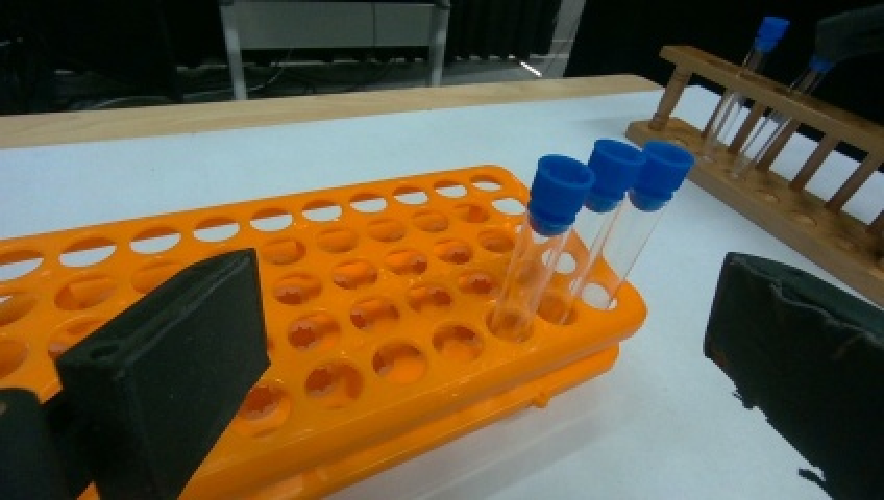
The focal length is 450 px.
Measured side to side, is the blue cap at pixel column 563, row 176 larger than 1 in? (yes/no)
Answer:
No
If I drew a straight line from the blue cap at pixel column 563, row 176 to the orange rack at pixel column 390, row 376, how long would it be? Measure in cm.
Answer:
roughly 8.8 cm
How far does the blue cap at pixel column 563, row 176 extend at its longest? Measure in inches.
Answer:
around 0.9 in
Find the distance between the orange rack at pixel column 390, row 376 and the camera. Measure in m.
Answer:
I'd say 0.156 m.
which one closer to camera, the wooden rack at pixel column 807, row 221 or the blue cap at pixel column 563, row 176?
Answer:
It looks like the blue cap is nearer.
